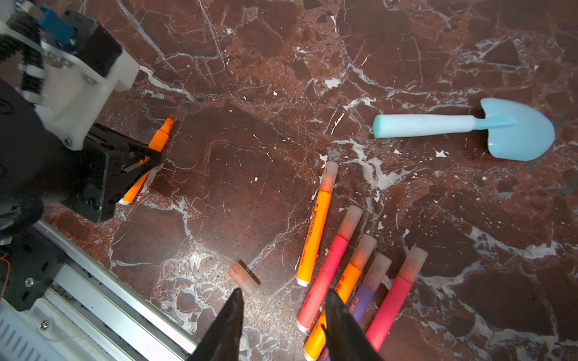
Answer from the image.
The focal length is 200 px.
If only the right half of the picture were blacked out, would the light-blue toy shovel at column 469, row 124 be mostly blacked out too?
yes
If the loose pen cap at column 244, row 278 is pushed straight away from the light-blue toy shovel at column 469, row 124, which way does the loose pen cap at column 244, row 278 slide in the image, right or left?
left
